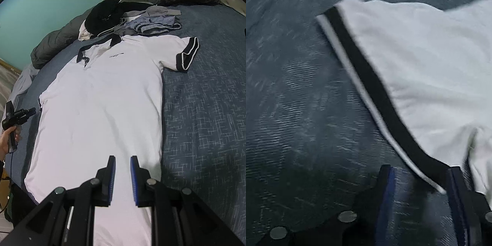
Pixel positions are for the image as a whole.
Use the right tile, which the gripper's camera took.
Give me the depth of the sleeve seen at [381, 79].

16.6 cm.

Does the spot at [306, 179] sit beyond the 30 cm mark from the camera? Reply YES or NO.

NO.

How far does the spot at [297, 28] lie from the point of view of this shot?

16.7 cm.

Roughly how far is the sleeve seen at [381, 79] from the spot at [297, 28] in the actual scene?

7.7 cm.

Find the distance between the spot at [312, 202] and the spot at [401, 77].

10.7 cm.

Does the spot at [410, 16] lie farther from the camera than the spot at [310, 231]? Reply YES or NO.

YES.

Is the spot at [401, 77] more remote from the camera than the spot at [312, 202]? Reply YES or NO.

YES.

